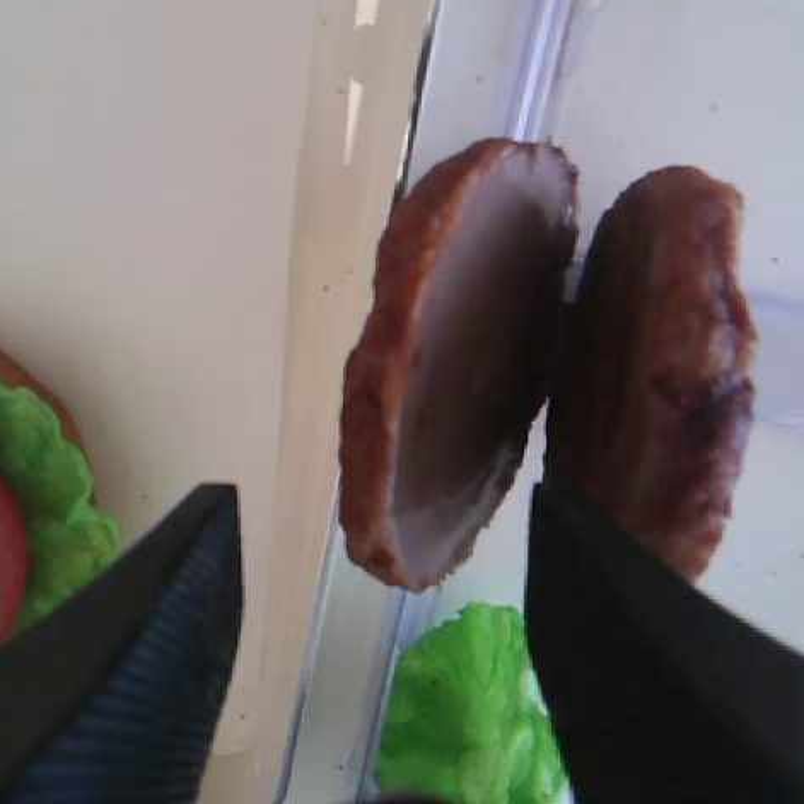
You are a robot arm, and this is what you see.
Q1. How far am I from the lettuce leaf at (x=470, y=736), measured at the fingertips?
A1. 138mm

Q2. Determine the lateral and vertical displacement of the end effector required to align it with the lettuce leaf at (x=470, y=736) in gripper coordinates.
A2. right: 25mm / down: 114mm

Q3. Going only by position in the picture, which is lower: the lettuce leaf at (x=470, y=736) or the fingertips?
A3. the lettuce leaf at (x=470, y=736)

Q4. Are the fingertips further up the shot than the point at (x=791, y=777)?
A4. yes

